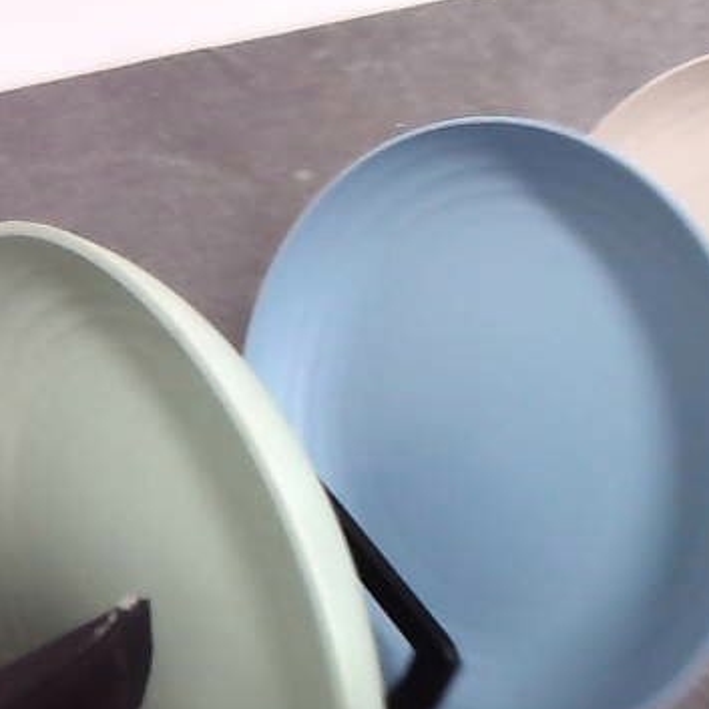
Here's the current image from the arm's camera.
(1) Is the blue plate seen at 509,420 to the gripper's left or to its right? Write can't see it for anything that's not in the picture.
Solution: That's right.
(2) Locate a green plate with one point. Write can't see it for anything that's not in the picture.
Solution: 87,521
